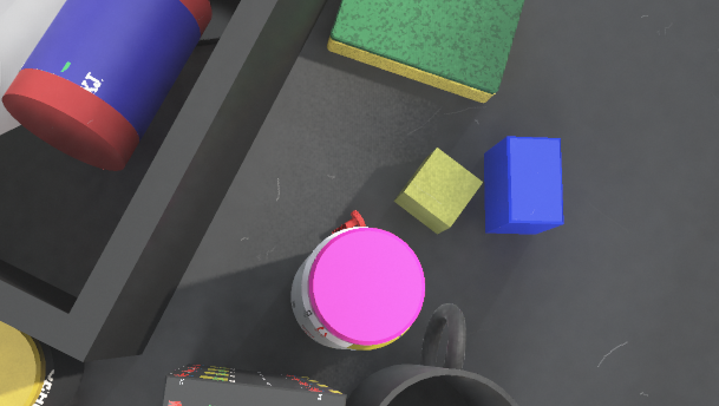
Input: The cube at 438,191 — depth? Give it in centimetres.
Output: about 55.2cm
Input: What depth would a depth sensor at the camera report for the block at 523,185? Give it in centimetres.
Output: about 54.1cm
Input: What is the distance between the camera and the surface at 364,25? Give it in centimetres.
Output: about 57.0cm
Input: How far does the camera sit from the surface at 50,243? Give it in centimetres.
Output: about 54.6cm
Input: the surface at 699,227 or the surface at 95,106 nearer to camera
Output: the surface at 95,106
